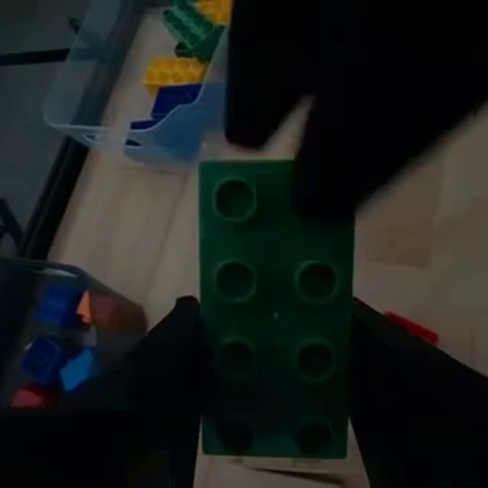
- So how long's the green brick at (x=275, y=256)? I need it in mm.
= 61
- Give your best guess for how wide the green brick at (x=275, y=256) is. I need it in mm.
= 30
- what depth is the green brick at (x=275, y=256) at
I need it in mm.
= 87
